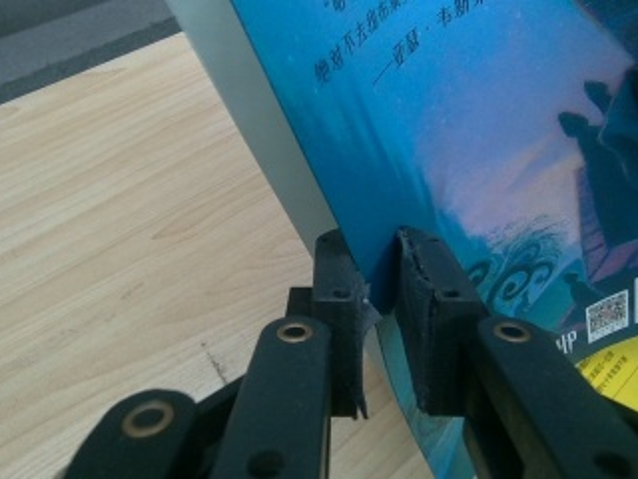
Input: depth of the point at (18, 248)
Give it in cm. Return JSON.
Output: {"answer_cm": 27.7}
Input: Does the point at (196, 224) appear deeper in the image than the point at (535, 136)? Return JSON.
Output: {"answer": true}
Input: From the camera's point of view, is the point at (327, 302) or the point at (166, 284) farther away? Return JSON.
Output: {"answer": "point at (166, 284)"}
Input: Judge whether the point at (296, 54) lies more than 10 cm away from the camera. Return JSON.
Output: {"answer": false}
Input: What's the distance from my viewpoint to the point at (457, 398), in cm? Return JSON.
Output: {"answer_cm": 7.8}
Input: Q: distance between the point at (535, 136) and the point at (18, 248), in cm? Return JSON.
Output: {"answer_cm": 29.8}
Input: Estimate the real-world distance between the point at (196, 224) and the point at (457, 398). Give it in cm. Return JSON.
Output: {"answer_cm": 23.8}
